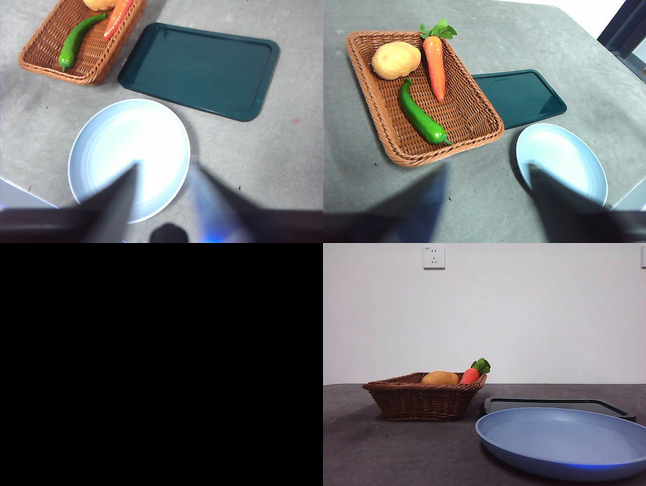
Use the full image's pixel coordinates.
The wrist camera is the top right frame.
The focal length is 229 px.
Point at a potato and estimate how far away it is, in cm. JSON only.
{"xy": [396, 60], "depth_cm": 41.8}
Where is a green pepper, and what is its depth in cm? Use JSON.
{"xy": [419, 115], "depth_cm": 38.2}
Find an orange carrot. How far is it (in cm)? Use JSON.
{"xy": [435, 61], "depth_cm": 46.6}
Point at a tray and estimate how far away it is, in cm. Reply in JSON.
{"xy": [517, 96], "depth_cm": 56.6}
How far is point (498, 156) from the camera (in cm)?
43.9
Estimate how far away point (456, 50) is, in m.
0.60
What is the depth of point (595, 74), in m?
0.80
